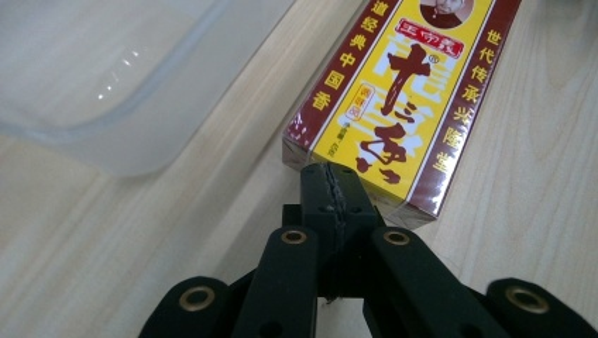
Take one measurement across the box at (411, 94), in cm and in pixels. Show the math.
Actual size ~ 5.8 cm
Edges: (327, 62), (474, 119)
Apparent size = sqrt((474 - 327)**2 + (119 - 62)**2) = 158 px
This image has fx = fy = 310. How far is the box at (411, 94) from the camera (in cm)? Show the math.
Distance = focal length * actual size / apparent size = 310 * 5.8 / 158 = 11.4 cm
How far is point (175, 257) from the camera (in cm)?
11.3
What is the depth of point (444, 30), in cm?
12.6
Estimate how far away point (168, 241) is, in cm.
11.5
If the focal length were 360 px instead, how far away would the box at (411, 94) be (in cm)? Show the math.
Distance = focal length * actual size / apparent size = 360 * 5.8 / 158 = 13.2 cm
